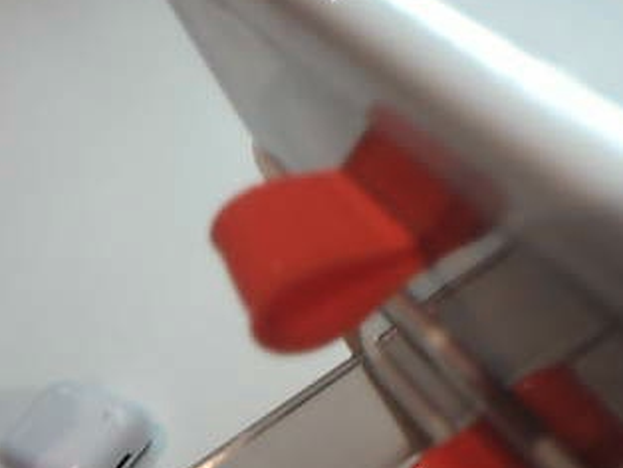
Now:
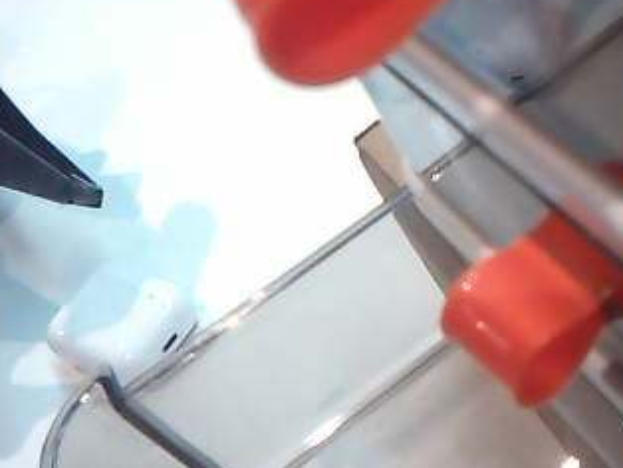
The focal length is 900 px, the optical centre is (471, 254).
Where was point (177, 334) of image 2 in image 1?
[130, 454]
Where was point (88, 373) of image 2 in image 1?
out of view
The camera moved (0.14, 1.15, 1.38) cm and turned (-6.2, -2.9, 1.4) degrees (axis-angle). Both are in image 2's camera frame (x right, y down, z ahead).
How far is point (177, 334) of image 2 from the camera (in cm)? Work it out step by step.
Same point in image 1: (130, 454)
Lens distortion: small
With the camera's turn undone = (130, 454) rotated by (6.2, 2.9, -1.4) degrees = (190, 359)
Parallax in y = 359 - 334 = 25 px
Pixels from centre = 359 - 254 = 105 px
Depth = (focal length * move down - pixels from centre * move ahead) / parallax = (900 * 1.15 - 105 * 1.38) / 25 = (1035 - 144.9) / 25 = 890.1 / 25 = 35.6 cm
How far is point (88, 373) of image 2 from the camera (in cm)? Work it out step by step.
Same point in image 1: out of view, so can't triangulate
Depth by eye ~ 36.1 cm
